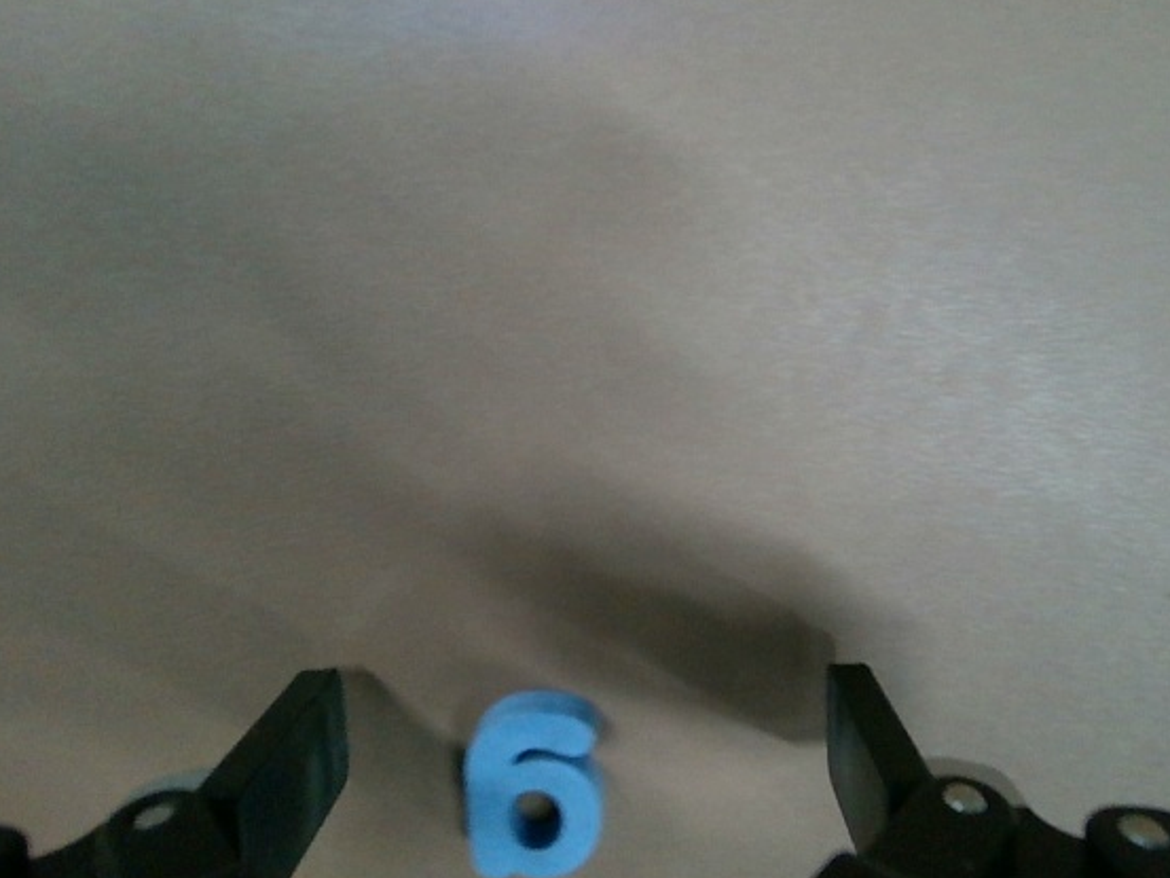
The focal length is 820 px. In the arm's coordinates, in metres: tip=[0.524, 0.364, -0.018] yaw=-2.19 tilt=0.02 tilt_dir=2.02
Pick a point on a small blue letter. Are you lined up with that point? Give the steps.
Small blue letter: pixel (529, 785)
Going straight down, the gripper lands at: (587, 677)
Offset right in the image ≈ -0.009 m
Offset up in the image ≈ -0.009 m
Image right, in the arm's axes = (cos(yaw), sin(yaw)) = (cos(-2.19), sin(-2.19)) = (-0.580, -0.814)
Image up, in the arm's axes = (-sin(yaw), cos(yaw)) = (0.814, -0.580)
Move = offset right * image right + offset up * image up = -0.009 * (-0.580, -0.814) + (-0.009) * (0.814, -0.580) = (-0.002, 0.013) m
New position = tip + move = (0.524, 0.364) + (-0.002, 0.013) = (0.522, 0.377) m
Length of the move = sqrt((-0.002)^2 + 0.013^2) = 0.013 m
Lined up (within 0.02 m)? 0.013 < 0.02, so yes
